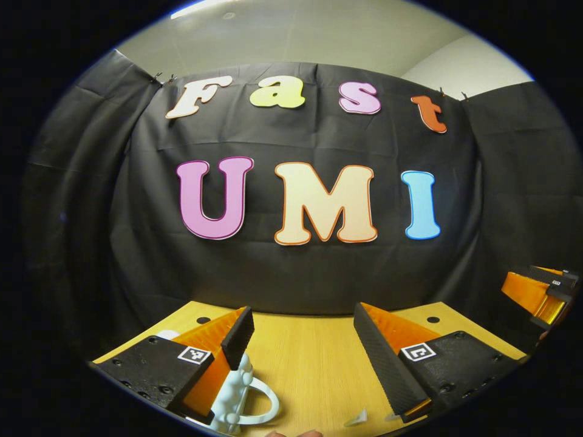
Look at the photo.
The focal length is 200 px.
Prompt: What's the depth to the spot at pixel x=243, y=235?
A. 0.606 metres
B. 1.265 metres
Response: A

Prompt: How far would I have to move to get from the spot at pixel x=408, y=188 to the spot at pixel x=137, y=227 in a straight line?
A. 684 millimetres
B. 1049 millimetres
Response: B

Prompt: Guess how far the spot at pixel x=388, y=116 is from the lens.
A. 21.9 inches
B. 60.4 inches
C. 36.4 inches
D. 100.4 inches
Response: A

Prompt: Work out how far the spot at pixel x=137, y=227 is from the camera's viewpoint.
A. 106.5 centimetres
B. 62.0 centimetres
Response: B

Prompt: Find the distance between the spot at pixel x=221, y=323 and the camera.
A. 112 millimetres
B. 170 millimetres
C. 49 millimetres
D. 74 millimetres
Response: A

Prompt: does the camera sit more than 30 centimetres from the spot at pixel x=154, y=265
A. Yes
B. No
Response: A

